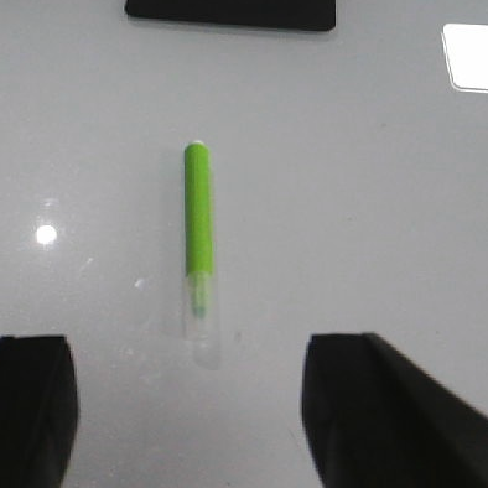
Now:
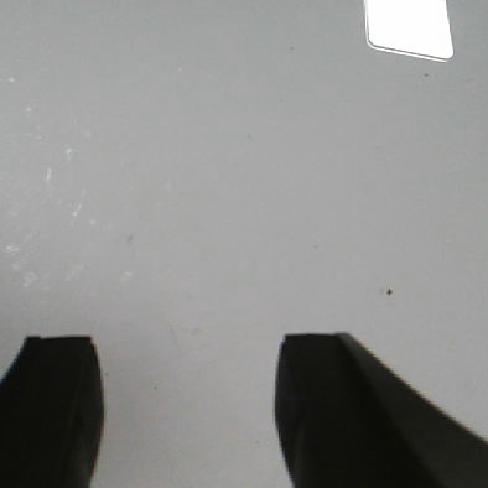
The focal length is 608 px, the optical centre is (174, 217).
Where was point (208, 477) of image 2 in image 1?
out of view
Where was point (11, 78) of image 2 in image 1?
[110, 177]
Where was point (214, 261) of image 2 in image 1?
hidden
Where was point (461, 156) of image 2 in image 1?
out of view
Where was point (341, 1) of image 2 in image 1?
[420, 53]
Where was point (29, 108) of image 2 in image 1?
[129, 202]
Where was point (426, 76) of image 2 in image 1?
out of view
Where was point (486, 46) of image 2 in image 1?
out of view
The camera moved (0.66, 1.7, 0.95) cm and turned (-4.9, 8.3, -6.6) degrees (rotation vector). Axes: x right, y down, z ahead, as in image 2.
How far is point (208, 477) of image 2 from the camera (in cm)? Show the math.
Same point in image 1: out of view, so can't triangulate
Depth by eye ≈ 29.1 cm
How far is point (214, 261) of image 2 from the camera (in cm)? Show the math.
Same point in image 1: hidden, so can't triangulate
Depth by eye ≈ 34.1 cm
